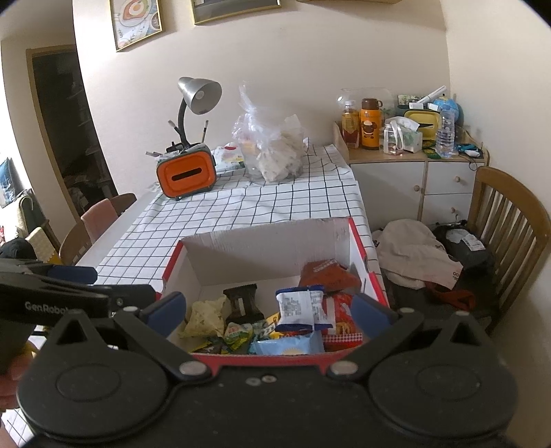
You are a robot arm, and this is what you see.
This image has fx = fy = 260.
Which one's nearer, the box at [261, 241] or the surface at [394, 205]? box at [261, 241]
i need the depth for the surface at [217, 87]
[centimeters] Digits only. 80.4
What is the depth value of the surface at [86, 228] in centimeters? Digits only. 80.9
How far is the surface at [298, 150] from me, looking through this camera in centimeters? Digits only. 77.2
